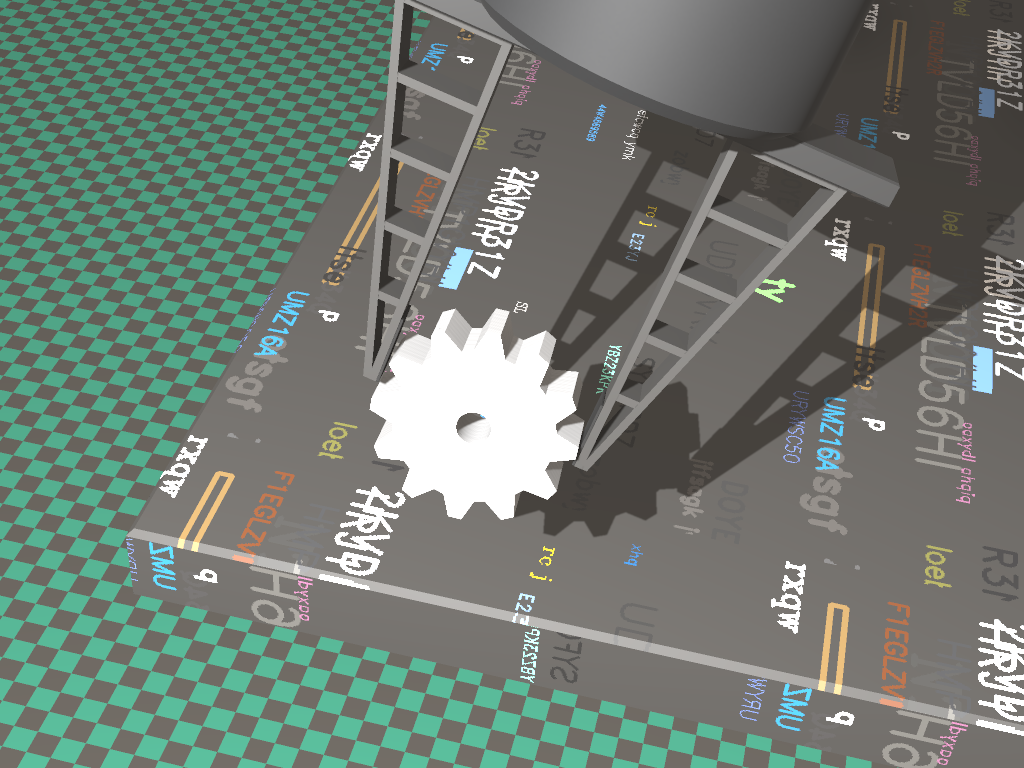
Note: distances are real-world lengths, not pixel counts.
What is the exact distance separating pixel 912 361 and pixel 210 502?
0.826ft

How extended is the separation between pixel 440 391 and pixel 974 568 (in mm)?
203

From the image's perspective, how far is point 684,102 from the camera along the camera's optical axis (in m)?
0.314

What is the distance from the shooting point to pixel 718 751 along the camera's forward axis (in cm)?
160.3

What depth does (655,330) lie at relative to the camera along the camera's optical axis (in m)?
0.376

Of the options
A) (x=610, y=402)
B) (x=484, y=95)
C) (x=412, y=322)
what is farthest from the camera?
(x=412, y=322)

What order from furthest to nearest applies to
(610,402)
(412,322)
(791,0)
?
(412,322) > (610,402) > (791,0)

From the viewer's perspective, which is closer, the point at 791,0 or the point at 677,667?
the point at 791,0

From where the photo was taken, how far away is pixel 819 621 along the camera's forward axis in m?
0.475

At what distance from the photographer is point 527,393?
1.250ft

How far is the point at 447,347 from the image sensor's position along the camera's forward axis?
1.243ft

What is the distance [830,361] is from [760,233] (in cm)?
22.0

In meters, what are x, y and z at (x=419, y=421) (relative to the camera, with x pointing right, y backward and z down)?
(-0.022, -0.388, 0.009)

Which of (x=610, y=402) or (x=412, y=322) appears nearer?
(x=610, y=402)

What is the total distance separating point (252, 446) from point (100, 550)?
1302mm

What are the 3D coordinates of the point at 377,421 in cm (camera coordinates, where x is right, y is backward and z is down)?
(-4.4, -52.9, 1.2)

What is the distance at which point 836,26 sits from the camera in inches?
12.57

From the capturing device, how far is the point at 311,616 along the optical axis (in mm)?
489

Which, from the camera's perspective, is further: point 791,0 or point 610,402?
point 610,402

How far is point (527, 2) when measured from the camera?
318 mm

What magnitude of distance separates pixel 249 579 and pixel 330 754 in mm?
1131

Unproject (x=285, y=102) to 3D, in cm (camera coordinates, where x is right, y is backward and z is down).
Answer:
(-35.2, -249.0, -43.7)

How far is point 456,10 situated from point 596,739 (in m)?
1.339
